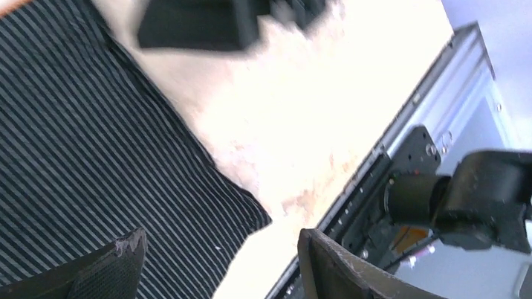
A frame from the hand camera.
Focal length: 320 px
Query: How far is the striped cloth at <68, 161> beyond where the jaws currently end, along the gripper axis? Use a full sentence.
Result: Ignoring sideways offset, the striped cloth at <68, 161> is ahead of the fingertips along the gripper's pointing direction by 7.6 centimeters.
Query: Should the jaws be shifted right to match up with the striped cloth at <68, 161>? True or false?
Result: False.
